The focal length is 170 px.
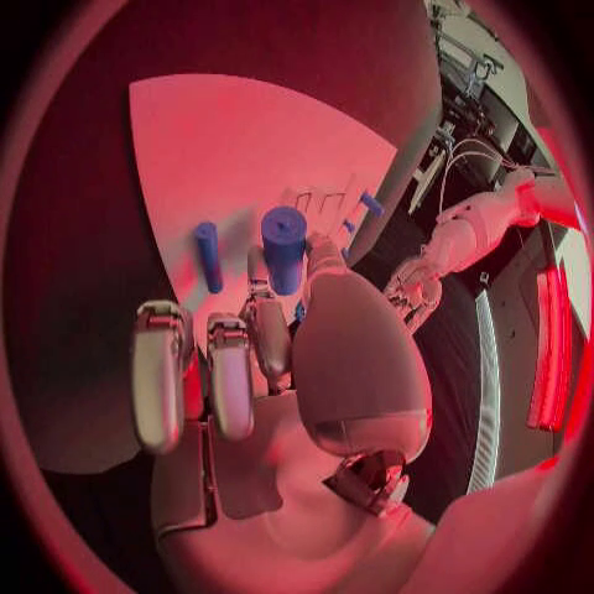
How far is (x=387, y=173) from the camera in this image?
0.28 meters

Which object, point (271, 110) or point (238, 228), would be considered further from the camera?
point (238, 228)

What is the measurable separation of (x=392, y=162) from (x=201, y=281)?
0.38 meters

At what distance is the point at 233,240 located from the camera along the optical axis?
128 mm

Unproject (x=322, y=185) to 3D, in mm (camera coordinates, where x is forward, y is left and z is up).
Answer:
(165, -33, 97)

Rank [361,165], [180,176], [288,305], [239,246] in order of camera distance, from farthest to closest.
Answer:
1. [288,305]
2. [361,165]
3. [239,246]
4. [180,176]

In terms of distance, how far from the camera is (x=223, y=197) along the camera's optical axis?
0.321ft

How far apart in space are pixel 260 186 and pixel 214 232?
0.05m

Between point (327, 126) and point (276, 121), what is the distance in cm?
5.6

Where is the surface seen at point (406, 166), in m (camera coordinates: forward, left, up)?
(0.352, -0.327, 0.296)

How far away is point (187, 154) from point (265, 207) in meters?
0.07

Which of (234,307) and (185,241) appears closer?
(185,241)

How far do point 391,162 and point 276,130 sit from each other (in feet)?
0.98

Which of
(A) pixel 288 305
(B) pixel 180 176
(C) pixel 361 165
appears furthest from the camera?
(A) pixel 288 305

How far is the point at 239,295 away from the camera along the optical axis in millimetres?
181

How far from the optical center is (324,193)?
150 millimetres

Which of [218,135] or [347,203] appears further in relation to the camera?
[347,203]

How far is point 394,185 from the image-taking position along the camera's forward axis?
36.8 centimetres

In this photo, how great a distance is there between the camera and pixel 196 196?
0.273 feet

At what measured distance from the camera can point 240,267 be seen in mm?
156

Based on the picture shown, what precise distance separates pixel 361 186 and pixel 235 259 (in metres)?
0.22

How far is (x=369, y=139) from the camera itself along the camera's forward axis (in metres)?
0.16

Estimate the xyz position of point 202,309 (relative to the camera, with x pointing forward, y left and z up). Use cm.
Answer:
(14.8, 8.8, -1.2)
